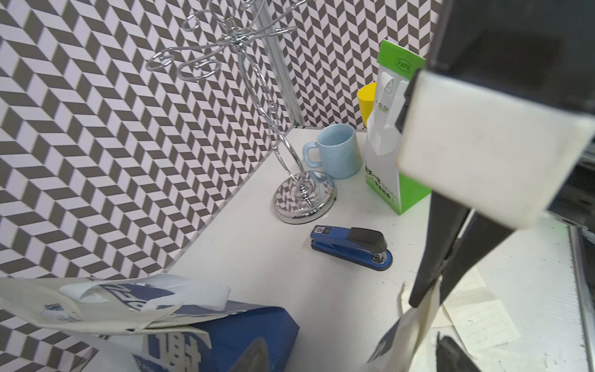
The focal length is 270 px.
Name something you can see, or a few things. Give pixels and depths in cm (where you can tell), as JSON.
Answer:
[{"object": "dark blue stapler", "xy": [352, 245], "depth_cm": 43.8}, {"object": "green-and-white bag", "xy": [388, 136]}, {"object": "chrome mug stand", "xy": [302, 198], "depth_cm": 59.9}]

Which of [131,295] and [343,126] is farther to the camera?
[343,126]

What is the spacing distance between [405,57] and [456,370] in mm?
385

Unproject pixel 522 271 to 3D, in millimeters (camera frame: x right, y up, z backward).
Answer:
(337, -119, -345)

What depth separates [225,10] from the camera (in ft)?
2.185

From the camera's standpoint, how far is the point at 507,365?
28.2 centimetres

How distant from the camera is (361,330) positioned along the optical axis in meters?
0.375

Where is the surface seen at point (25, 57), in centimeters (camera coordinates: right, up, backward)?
(-36.2, 16.2, -43.5)

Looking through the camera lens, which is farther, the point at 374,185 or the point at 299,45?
the point at 299,45

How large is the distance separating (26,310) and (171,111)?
438 mm

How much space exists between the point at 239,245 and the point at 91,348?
296mm

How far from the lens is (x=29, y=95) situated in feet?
1.450

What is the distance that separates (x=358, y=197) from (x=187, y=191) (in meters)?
0.386

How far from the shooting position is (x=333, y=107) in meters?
0.830

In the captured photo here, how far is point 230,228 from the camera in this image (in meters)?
0.631

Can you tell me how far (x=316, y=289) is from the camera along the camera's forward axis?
44.8 centimetres

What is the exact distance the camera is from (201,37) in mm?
631

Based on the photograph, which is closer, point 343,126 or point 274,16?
point 343,126
